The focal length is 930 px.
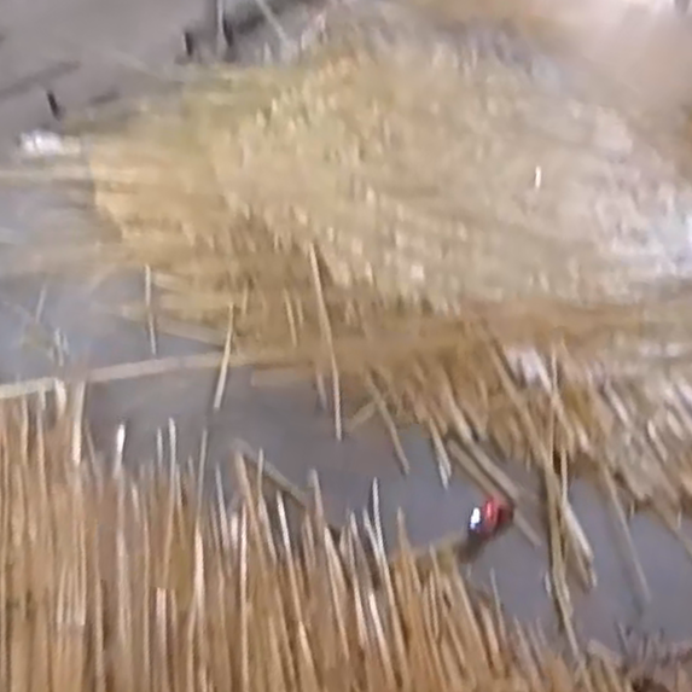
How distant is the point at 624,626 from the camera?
1.10 m

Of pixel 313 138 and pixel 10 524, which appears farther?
pixel 313 138

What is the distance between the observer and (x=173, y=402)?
1.42 metres

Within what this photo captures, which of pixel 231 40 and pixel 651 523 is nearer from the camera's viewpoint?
pixel 651 523

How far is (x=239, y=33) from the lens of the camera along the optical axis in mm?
2535

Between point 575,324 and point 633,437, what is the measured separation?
25.2cm

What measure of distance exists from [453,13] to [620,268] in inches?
46.90

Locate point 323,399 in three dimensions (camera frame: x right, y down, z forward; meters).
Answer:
(-0.033, 0.083, 1.426)

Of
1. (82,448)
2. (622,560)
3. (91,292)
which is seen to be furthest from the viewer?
(91,292)

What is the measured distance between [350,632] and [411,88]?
156.1 cm

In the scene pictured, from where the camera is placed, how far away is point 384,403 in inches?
56.02

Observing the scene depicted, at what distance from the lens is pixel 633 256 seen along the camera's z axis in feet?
5.77

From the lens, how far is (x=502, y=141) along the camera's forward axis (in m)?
2.12

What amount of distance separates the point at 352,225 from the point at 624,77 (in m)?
1.02

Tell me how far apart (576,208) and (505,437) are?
0.69 metres

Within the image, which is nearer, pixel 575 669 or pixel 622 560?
pixel 575 669

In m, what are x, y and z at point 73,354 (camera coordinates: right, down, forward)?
(-0.429, 0.019, 1.533)

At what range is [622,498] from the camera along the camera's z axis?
1289 millimetres

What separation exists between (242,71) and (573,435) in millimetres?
1374

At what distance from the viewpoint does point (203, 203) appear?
6.090 ft

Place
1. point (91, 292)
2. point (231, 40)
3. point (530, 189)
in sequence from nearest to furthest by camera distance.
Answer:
point (91, 292) → point (530, 189) → point (231, 40)

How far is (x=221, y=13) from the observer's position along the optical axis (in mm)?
2495

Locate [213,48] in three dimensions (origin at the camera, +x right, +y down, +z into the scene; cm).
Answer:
(-30.8, -69.4, 238.6)
